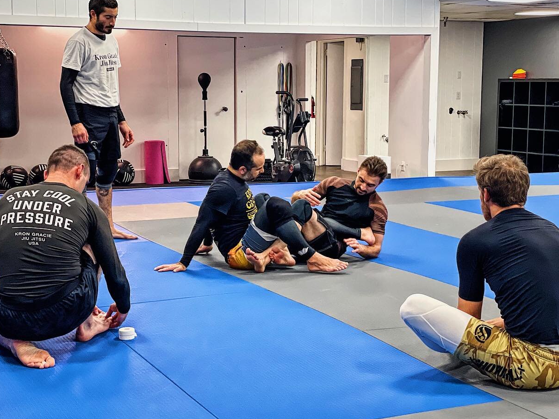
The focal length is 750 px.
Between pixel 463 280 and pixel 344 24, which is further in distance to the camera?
pixel 344 24

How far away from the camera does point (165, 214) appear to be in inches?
284

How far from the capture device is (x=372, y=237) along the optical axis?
17.1ft

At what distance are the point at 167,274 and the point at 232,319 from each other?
1.05 meters

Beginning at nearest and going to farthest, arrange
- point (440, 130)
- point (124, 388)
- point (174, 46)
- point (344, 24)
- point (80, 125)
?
point (124, 388), point (80, 125), point (344, 24), point (174, 46), point (440, 130)

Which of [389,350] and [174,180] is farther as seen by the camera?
[174,180]

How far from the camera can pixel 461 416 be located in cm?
273

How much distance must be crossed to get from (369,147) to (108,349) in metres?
9.80

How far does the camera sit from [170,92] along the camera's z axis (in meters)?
11.9

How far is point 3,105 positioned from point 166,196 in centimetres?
230

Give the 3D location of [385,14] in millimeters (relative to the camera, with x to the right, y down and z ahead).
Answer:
(1452, -2666, 10229)

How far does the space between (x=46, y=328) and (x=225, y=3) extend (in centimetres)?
681

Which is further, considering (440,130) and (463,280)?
(440,130)

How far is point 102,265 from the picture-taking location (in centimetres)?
327

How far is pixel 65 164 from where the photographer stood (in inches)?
130

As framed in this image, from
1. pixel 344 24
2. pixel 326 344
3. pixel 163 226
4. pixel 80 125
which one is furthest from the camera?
pixel 344 24

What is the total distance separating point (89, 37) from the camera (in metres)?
5.61

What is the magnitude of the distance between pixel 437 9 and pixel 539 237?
8235mm

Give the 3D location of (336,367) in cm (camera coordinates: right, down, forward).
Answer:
(25, 69, 324)

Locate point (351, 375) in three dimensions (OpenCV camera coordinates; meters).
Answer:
(0.31, 0.70, 3.15)

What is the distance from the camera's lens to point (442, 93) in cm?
1380

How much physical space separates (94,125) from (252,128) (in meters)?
6.99

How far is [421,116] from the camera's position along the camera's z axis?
10851 millimetres
